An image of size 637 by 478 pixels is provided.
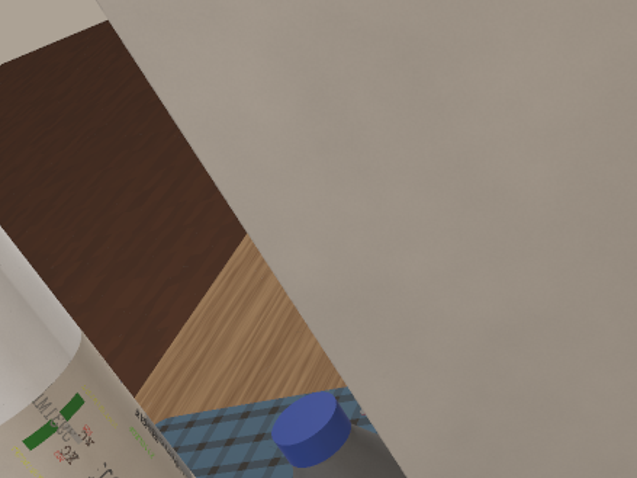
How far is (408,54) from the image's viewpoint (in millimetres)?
282

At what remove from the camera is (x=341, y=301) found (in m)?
0.33

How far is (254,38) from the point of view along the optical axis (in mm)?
289

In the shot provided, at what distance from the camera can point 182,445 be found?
2.441 ft

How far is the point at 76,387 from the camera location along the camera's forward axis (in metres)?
0.54

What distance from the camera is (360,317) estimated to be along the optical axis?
1.092 ft

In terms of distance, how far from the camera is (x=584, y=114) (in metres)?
0.28

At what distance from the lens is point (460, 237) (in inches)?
12.18

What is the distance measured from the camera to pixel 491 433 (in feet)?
1.14
